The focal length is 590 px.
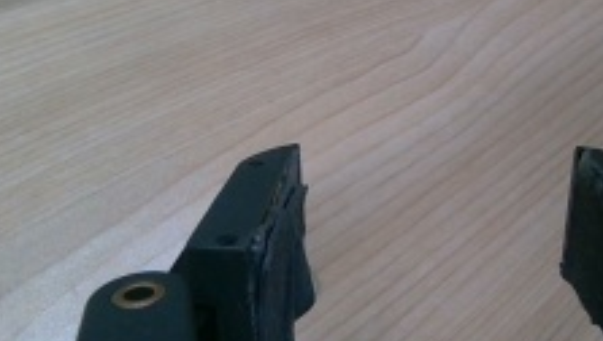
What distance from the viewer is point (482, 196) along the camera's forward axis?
0.628ft

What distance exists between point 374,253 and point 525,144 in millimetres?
75

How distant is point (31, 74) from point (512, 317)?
163mm

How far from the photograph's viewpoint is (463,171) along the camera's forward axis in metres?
0.195

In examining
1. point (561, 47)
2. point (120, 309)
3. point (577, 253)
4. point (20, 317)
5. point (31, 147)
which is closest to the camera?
point (120, 309)

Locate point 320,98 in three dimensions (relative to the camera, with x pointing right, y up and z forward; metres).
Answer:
(0.007, 0.024, 0.201)

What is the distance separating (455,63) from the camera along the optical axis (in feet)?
0.718

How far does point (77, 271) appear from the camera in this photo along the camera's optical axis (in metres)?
0.161

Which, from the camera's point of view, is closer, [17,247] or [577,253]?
[577,253]

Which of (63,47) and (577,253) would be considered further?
(63,47)

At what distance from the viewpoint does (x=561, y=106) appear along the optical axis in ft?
0.711

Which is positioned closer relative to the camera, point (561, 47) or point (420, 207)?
point (420, 207)

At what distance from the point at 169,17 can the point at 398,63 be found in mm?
81

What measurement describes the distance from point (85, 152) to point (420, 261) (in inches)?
4.06

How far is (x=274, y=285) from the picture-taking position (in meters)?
0.082

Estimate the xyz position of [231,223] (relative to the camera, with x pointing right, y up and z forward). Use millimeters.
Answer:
(-9, -7, 81)

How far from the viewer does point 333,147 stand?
192 mm

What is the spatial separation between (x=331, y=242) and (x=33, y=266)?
0.079m

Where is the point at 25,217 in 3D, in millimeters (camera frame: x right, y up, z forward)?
(-72, -13, 166)

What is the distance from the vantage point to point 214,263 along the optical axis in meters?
0.075

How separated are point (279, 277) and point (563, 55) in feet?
0.638

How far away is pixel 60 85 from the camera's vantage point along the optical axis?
0.618 ft

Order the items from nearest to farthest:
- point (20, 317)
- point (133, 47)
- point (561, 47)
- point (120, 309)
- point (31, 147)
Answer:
1. point (120, 309)
2. point (20, 317)
3. point (31, 147)
4. point (133, 47)
5. point (561, 47)
